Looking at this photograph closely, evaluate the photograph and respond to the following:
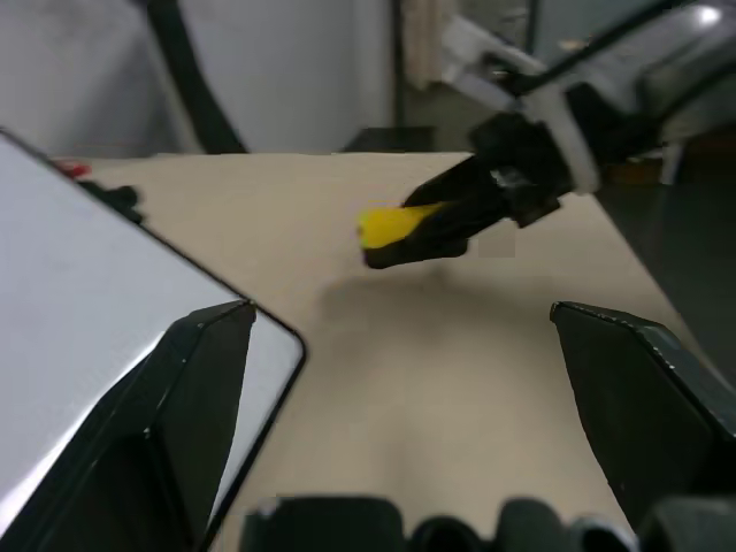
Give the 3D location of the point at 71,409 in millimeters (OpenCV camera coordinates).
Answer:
(-96, 42, 147)

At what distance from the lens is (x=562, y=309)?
0.100 m

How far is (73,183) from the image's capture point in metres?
0.210

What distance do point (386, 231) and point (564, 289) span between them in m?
0.119

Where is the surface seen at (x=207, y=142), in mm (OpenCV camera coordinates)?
(-275, -245, 786)

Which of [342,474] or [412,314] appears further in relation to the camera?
[412,314]

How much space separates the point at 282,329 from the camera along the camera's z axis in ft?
0.727

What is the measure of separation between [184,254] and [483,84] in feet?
0.546

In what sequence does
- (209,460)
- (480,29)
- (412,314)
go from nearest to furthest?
(209,460)
(480,29)
(412,314)

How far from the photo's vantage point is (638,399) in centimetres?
7.2

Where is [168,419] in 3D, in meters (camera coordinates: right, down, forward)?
(-0.027, 0.019, 0.062)

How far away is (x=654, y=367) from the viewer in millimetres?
69

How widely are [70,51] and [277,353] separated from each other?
35.90 inches

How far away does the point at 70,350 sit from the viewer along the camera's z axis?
0.160 meters

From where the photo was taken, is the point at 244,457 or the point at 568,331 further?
the point at 244,457

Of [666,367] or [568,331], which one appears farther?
[568,331]

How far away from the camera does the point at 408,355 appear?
23.9 cm

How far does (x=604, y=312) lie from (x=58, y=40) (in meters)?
1.022

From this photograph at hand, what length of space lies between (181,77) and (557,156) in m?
0.722

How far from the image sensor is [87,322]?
17.0 cm

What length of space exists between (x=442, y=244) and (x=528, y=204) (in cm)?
5.3

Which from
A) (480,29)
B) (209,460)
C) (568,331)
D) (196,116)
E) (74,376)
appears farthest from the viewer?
(196,116)

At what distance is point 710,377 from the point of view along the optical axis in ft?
0.213
